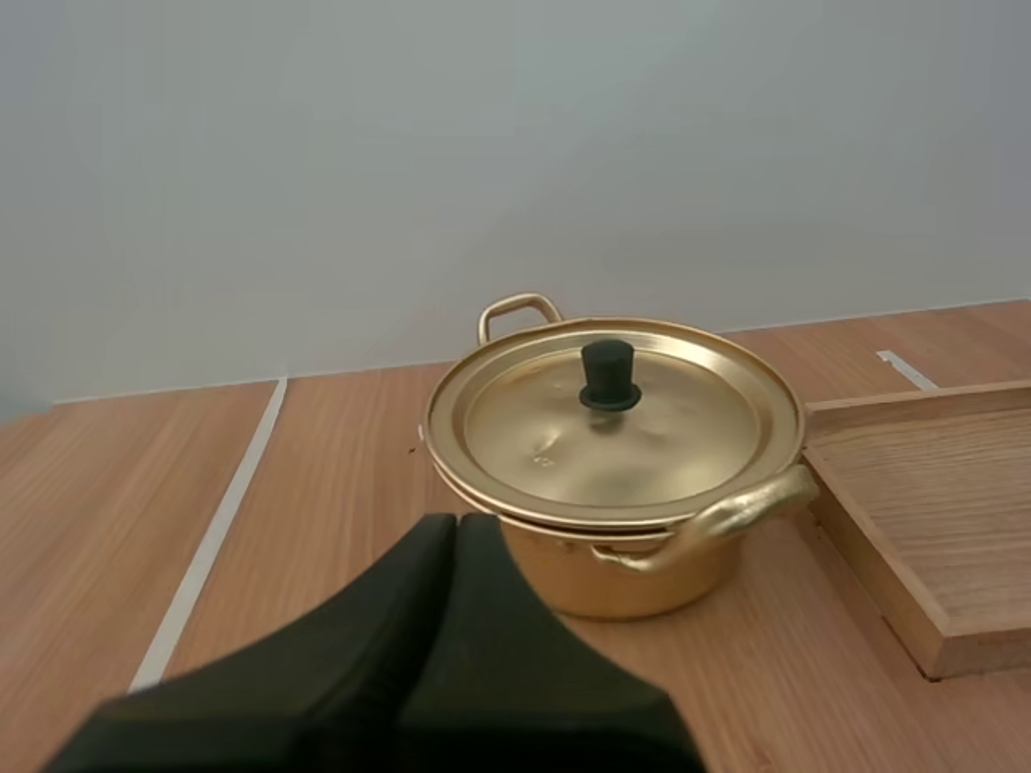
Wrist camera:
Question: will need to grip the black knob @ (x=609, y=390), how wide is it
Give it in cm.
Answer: 2.1 cm wide.

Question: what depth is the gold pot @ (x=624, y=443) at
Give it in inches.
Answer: It's 10.3 in away.

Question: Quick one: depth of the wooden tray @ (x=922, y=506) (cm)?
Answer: Maybe 30.7 cm.

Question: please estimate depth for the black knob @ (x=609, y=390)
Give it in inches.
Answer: The depth is 10.9 in.

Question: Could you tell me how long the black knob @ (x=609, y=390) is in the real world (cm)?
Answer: close to 3.1 cm

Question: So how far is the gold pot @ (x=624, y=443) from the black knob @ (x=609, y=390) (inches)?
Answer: That's roughly 1.1 in.

